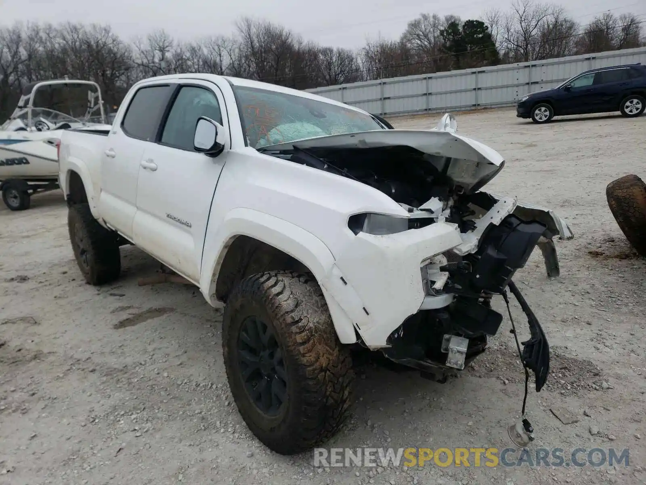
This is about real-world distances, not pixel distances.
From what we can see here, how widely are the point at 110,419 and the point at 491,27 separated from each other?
56825 millimetres

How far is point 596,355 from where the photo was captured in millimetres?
3168

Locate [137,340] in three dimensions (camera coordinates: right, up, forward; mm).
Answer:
(-1469, -773, 3791)

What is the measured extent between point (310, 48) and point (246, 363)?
59.9 meters

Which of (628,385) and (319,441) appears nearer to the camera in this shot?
(319,441)

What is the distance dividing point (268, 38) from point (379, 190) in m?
59.8

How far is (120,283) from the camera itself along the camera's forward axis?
5.08 metres

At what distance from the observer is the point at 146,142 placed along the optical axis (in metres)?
3.75

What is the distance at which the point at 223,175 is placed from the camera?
9.22ft

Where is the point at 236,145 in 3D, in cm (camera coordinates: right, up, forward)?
(-51, 57, 284)

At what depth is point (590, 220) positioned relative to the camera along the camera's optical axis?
5.82 m

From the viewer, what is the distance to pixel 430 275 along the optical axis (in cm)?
216

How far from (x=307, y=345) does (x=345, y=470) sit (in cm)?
73

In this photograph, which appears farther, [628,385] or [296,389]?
[628,385]

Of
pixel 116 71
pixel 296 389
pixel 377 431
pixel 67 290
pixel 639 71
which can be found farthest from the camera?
pixel 116 71

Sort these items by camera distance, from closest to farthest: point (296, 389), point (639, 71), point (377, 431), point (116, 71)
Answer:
point (296, 389), point (377, 431), point (639, 71), point (116, 71)

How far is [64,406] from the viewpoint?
9.70ft

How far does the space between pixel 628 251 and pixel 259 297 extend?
13.5 ft

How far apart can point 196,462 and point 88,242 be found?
9.96 feet

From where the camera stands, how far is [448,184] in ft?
9.05

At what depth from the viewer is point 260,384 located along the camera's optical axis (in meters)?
2.51

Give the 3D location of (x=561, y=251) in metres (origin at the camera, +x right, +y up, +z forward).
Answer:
(2.46, -0.10, 4.96)

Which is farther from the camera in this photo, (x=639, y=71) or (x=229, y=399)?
(x=639, y=71)
